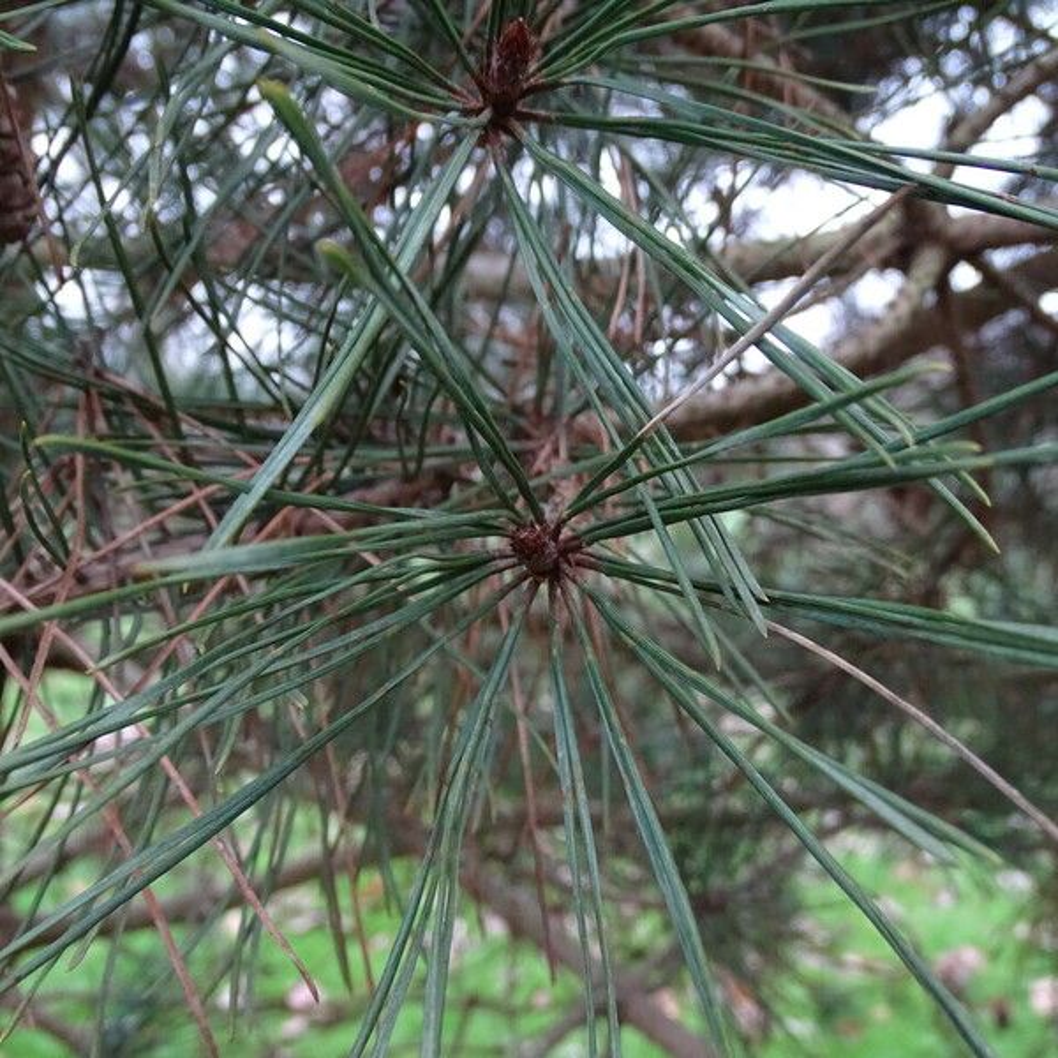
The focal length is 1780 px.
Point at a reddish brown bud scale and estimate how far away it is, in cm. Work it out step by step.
Location: (508, 69)
Edges: (494, 119), (522, 18)
Size in pixels = sqrt((522 - 494)**2 + (119 - 18)**2) = 105 px
True size ~ 1.4 cm
Distance = focal length * true size / size in pixels = 1780 * 1.4 / 105 = 23.7 cm
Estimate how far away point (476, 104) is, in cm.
24.2
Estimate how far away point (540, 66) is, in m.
0.243
